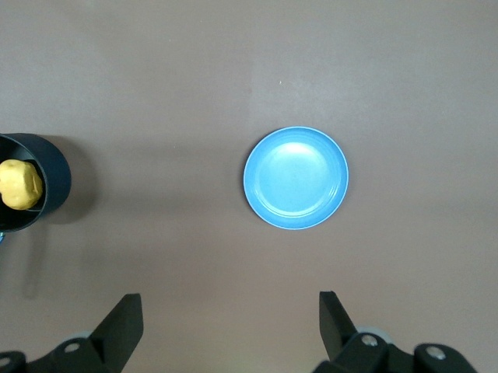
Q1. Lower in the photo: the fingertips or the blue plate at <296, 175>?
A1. The fingertips

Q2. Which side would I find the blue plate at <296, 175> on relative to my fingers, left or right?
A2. Right

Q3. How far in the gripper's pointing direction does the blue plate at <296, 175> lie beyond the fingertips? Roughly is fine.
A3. Around 17 in

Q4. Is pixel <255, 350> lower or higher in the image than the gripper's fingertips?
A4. Lower

